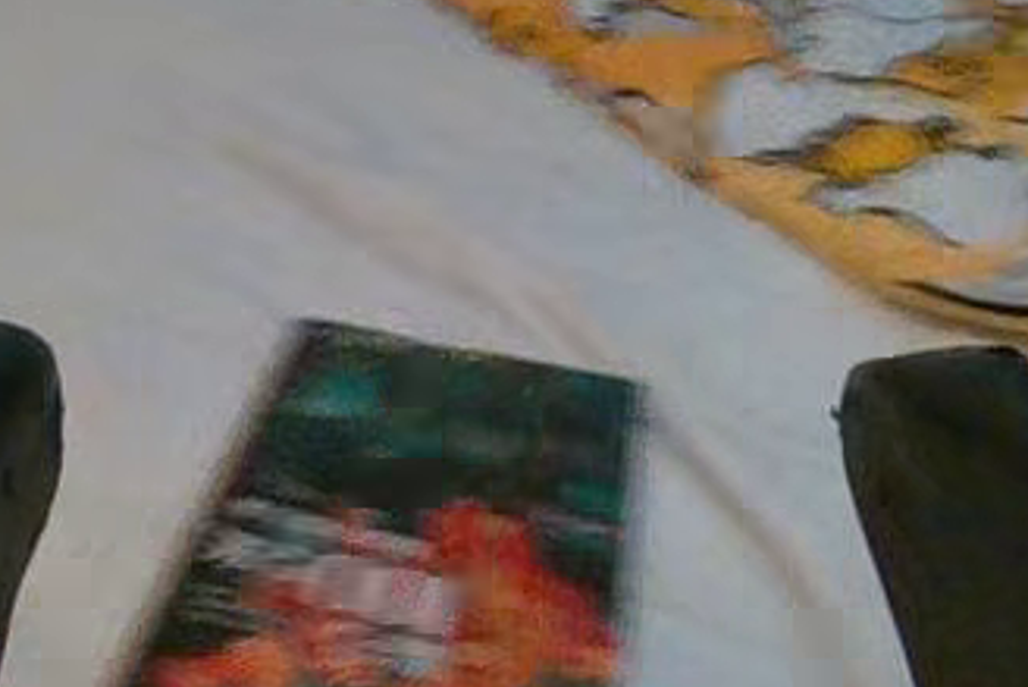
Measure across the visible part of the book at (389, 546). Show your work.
Physical size ≈ 14.3 cm
Opposite edges: (214, 486), (623, 627)
Size in pixels = sqrt((623 - 214)^2 + (627 - 486)^2) = 433 px
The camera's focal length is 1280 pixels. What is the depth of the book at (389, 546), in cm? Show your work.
Distance = focal length * physical size / size in pixels = 1280 * 14.3 / 433 = 42.3 cm
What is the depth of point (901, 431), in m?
0.094
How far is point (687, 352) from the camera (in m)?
0.535
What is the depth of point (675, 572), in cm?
42.1
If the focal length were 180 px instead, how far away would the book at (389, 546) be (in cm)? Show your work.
Distance = focal length * physical size / size in pixels = 180 * 14.3 / 433 = 5.9 cm
